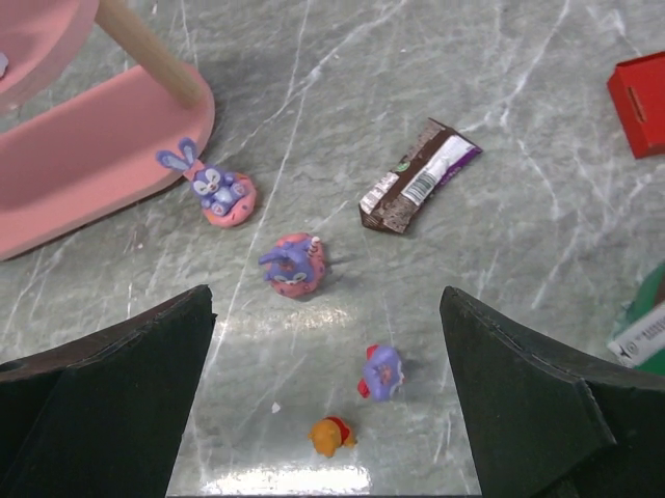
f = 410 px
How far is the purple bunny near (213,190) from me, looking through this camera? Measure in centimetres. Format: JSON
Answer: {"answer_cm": 41.8}
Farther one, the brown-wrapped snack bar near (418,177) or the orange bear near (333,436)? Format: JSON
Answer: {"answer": "brown-wrapped snack bar"}
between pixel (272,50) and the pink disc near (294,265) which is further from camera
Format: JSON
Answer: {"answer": "pixel (272,50)"}
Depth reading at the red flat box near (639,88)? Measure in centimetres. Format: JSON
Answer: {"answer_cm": 34.3}
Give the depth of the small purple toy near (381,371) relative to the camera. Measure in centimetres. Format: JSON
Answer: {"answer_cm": 30.0}
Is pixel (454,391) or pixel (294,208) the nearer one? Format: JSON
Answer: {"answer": "pixel (454,391)"}
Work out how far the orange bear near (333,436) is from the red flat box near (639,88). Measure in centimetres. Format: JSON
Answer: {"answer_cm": 38.4}
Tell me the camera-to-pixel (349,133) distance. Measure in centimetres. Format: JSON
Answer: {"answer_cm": 43.7}
